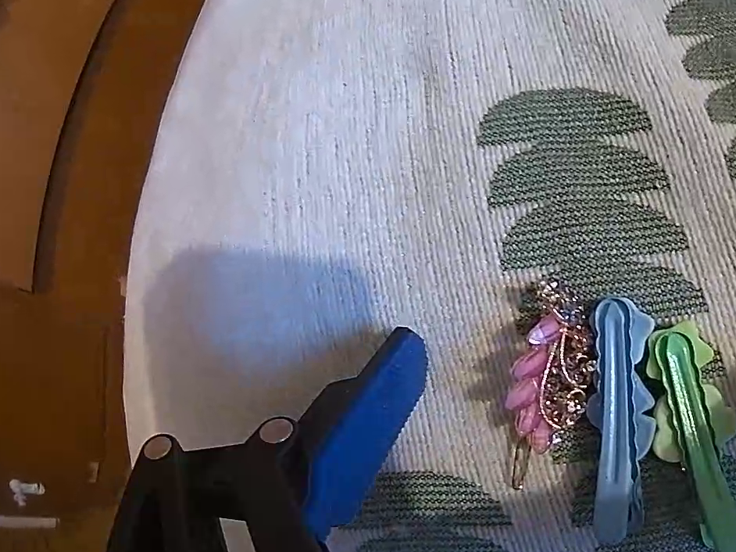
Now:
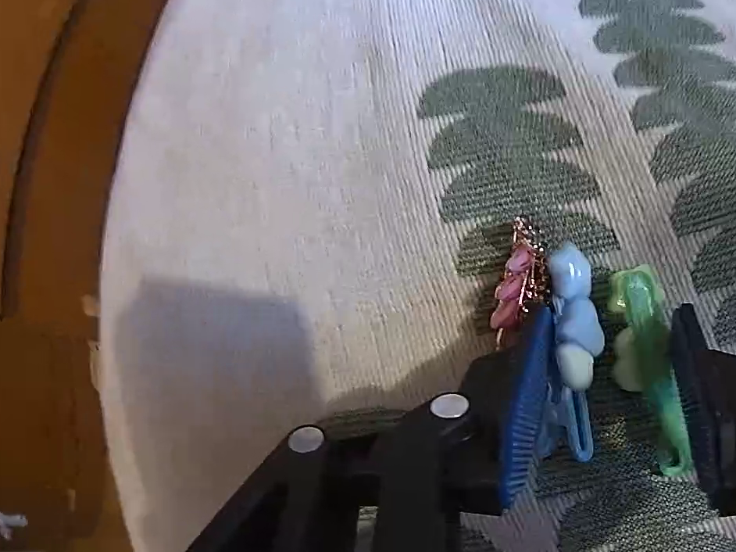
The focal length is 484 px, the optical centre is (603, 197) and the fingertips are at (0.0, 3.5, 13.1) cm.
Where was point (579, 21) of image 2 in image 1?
[666, 39]
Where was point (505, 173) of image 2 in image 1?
[578, 216]
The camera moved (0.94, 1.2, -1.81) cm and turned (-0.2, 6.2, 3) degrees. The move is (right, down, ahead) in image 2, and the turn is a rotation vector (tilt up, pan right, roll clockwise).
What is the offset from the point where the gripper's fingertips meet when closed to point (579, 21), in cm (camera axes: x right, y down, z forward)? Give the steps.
Same point in image 1: (666, 39)
Lens distortion: too large to triangulate
Depth ~ 15.6 cm
Right of the camera ~ -0.8 cm
Down from the camera ~ -5.9 cm
Offset = (right, down, depth) - fingertips = (-0.8, -5.9, 15.6) - (0.0, 3.5, 13.1) = (-0.8, -9.4, 2.5) cm
Would closing now pinch that exact spot? no
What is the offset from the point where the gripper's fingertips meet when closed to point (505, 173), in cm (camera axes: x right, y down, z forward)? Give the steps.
Same point in image 1: (578, 216)
Lens distortion: small
With the camera's turn undone = (578, 216) rotated by (0.2, -6.2, -3) degrees = (526, 217)
Shift in y = 217 - 173 = 44 px
Pixels from centre = 217 - 197 = 20 px
Depth = (focal length * move down - pixels from centre * move ahead) / shift = (484 * 1.2 - 20 * (-1.81)) / 44 = (580.8 - (-36.2)) / 44 = 617 / 44 = 14.0 cm
Right of the camera = (x - centre x) * depth / focal length = (505 - 603) * 14.0 / 484 = -2.8 cm
Down from the camera = (y - centre y) * depth / focal length = (173 - 197) * 14.0 / 484 = -0.7 cm
Offset = (right, down, depth) - fingertips = (-2.8, -0.7, 14.0) - (0.0, 3.5, 13.1) = (-2.8, -4.2, 0.9) cm
Would closing now pinch that exact spot? no
